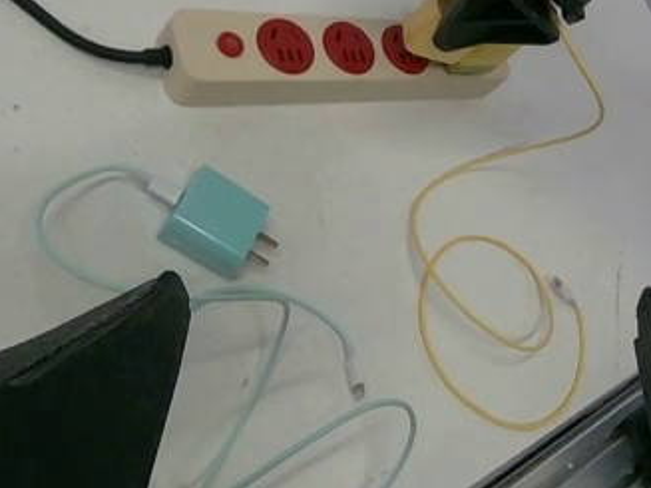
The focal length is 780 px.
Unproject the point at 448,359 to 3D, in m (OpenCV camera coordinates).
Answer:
(0.078, 0.072, 0.484)

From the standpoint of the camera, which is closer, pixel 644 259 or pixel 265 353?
pixel 265 353

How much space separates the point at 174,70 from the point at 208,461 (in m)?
0.21

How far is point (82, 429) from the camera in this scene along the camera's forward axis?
0.376 ft

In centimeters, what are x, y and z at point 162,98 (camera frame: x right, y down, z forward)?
(-9.0, -8.2, 45.0)

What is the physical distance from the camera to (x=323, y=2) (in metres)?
0.53

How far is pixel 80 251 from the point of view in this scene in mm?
403

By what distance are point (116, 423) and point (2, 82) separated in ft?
1.09

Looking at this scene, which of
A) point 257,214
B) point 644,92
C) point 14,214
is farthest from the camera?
point 644,92

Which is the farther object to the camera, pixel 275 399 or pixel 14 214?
pixel 275 399

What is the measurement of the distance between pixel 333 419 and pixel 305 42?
221 mm

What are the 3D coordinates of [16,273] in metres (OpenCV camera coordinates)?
(-0.141, 0.013, 0.386)

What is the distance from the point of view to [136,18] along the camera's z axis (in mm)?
459

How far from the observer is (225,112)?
46.6 centimetres

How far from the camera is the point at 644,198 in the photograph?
63.1 cm

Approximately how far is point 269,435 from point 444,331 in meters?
0.13

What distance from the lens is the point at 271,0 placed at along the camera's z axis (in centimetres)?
50.9

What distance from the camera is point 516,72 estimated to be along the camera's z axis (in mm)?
603

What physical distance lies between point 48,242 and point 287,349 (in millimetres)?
132

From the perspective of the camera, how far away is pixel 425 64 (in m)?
0.51

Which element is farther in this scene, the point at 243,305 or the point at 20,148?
the point at 243,305

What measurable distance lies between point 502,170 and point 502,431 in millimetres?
188

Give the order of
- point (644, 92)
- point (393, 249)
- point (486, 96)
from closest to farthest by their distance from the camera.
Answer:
point (393, 249), point (486, 96), point (644, 92)
